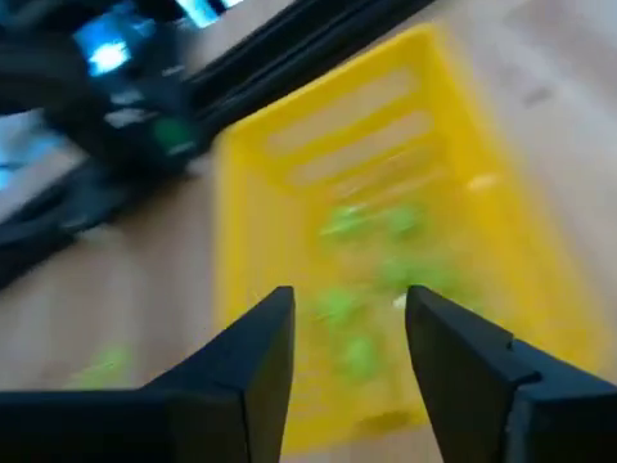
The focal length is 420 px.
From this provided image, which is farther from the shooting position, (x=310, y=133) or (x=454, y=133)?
(x=310, y=133)

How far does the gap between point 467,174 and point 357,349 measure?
90 mm

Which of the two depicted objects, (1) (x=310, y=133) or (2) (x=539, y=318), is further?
(1) (x=310, y=133)

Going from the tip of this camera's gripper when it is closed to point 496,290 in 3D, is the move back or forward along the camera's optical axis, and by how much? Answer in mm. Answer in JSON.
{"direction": "forward", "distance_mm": 53}

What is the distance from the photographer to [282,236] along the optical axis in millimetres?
211

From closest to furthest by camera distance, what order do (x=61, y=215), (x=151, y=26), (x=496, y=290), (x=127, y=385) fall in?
(x=496, y=290)
(x=127, y=385)
(x=61, y=215)
(x=151, y=26)

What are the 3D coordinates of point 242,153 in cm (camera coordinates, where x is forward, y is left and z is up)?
(21.2, 3.3, 3.9)

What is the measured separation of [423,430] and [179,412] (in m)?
0.147

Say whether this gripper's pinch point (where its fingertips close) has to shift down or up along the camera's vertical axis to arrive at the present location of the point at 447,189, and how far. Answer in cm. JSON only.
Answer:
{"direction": "up", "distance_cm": 3.9}

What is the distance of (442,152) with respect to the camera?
0.208 metres

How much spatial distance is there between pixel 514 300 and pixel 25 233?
36.9cm

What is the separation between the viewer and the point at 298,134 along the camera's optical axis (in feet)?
0.706

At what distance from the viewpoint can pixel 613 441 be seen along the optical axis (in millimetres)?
41

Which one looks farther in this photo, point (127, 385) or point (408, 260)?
point (127, 385)

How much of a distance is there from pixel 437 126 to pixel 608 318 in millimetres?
112

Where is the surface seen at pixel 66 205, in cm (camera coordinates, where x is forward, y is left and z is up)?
(34.7, 20.0, 2.2)

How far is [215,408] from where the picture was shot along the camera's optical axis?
0.154ft

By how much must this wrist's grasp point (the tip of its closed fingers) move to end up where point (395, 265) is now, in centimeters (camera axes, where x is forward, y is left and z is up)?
(8.4, -2.8, 0.3)

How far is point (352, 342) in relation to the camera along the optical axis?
0.609 ft

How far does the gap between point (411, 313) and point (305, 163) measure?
0.470 feet

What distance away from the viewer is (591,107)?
0.186 metres

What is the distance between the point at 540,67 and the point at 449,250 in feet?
0.367

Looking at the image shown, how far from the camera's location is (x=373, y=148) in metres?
0.222

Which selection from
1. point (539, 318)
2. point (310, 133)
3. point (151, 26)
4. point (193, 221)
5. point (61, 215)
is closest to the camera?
point (539, 318)

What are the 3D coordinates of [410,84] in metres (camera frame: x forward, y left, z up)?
(0.197, -0.048, 0.070)

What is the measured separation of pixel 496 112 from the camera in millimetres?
211

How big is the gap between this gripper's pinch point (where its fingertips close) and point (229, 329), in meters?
0.041
